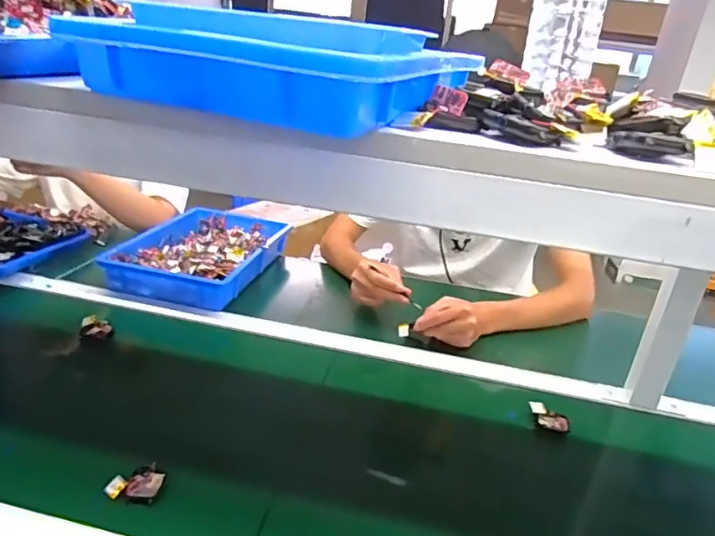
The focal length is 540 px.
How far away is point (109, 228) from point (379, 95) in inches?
40.18

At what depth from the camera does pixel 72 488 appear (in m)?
1.01

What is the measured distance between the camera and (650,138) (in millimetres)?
310

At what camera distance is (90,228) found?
1.11m

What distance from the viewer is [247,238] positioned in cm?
117.6

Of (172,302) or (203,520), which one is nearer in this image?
(203,520)

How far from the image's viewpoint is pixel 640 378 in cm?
77.0

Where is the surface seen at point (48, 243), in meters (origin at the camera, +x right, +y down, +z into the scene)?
(-0.576, -0.046, 1.000)

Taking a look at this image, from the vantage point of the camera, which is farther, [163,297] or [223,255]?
[223,255]

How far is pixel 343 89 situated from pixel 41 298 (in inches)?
37.88

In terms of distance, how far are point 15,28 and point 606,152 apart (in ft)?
1.31

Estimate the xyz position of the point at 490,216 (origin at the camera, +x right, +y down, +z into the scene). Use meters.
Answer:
(0.086, -0.034, 0.349)

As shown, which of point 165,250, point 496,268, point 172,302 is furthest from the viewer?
point 496,268

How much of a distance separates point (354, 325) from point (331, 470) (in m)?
0.26

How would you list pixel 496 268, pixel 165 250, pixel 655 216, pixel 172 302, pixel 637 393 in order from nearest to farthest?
pixel 655 216, pixel 637 393, pixel 172 302, pixel 165 250, pixel 496 268

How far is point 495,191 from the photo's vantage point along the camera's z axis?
34.1 cm

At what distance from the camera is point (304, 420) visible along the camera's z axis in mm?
813

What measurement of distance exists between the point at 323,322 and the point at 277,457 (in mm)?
256

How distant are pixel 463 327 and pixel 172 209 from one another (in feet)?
2.34

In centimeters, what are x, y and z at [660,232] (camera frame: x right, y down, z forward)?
(18.0, -2.1, 31.8)

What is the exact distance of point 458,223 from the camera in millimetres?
352

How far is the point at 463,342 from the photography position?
0.86 m
